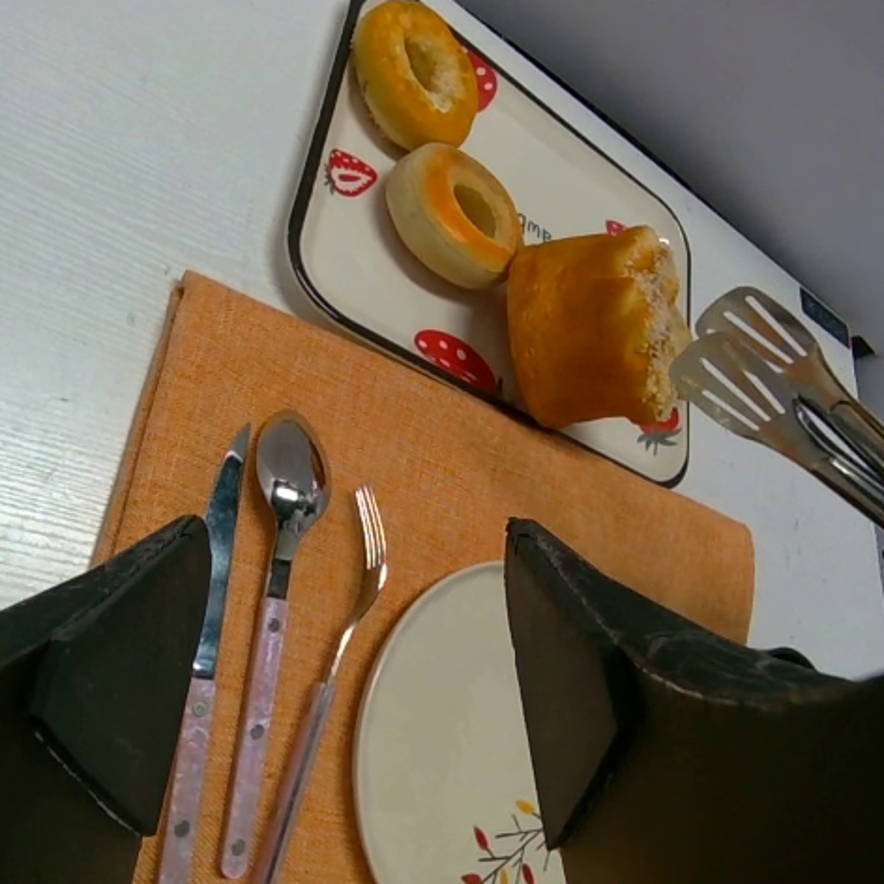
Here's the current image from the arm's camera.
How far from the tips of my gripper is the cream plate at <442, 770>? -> approx 269 millimetres
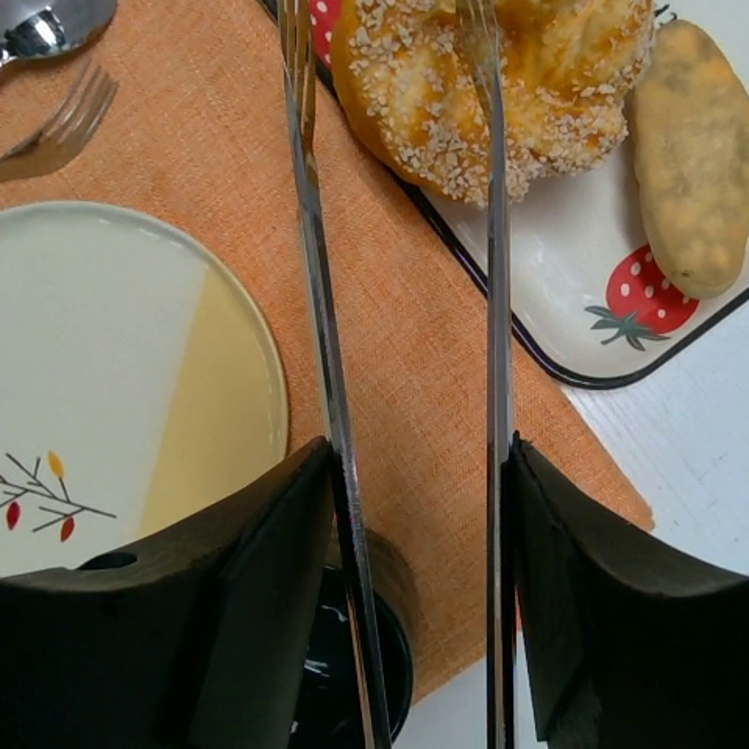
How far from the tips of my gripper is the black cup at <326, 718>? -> approx 178 millimetres
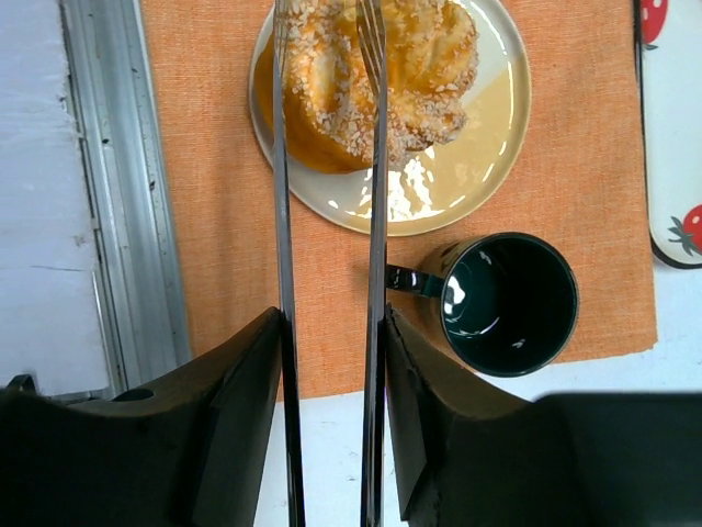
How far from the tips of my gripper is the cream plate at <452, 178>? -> approx 215 millimetres
